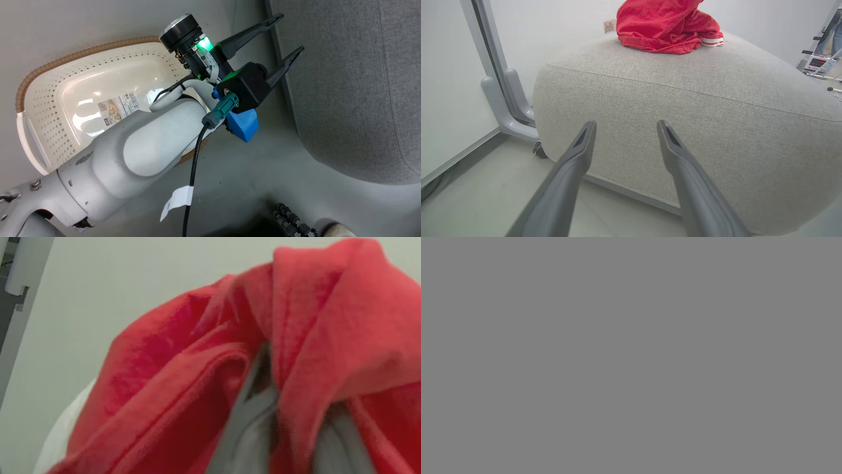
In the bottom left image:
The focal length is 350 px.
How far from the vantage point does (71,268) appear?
50.7cm

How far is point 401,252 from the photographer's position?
30.42 inches

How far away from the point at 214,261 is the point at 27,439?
1.261 feet

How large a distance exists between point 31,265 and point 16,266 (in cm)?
1.5

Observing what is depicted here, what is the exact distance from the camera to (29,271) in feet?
1.615

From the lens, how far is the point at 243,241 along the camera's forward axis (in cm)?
59.0

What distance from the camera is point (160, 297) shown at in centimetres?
57.2

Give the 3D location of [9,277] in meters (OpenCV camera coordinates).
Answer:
(-0.245, -0.098, 0.488)

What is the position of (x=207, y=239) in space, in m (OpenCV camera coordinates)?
(-0.005, -0.186, 0.564)

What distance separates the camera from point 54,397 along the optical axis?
573 mm

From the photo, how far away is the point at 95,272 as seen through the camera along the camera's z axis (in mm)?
521

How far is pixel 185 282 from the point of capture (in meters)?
0.581

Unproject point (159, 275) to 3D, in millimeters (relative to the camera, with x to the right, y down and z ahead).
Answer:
(-77, -122, 558)

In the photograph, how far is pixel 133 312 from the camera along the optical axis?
566 mm
